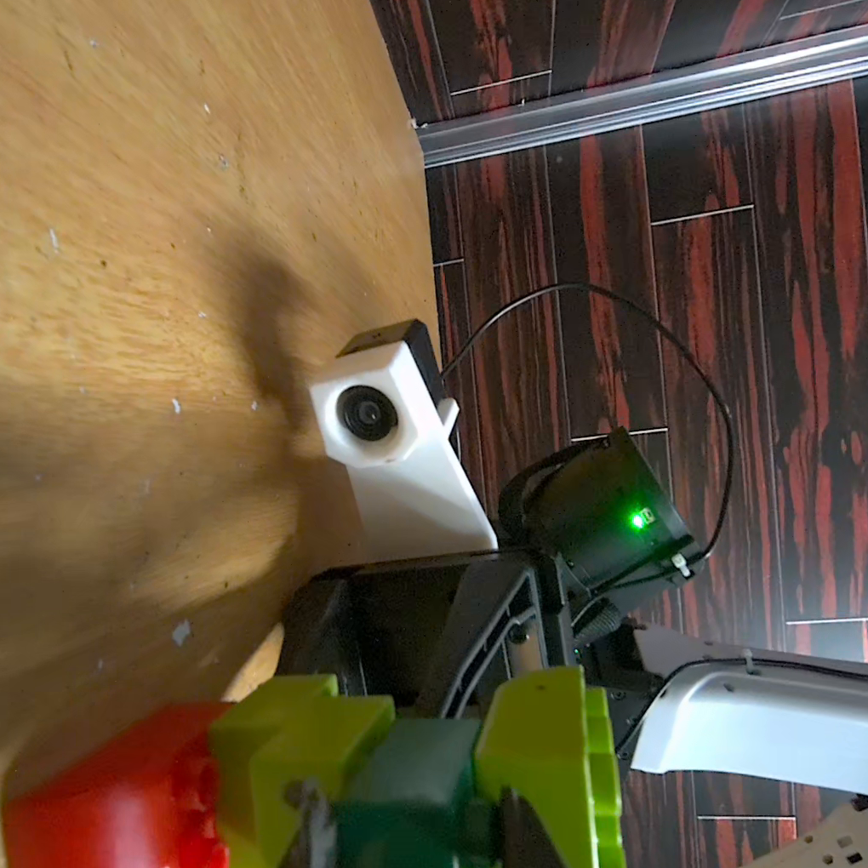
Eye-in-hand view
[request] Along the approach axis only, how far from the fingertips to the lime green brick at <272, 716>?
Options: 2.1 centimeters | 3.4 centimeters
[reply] 3.4 centimeters
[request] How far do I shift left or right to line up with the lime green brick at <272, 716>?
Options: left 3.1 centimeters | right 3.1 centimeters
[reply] left 3.1 centimeters
